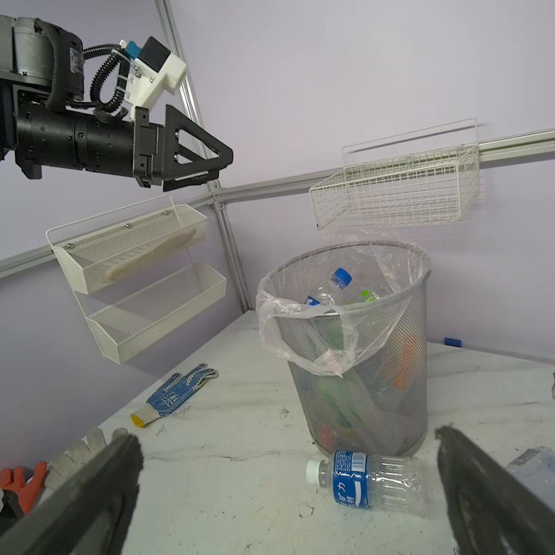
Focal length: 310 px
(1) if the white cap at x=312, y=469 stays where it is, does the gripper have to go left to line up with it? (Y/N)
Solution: N.
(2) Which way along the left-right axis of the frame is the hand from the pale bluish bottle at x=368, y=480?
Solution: Left.
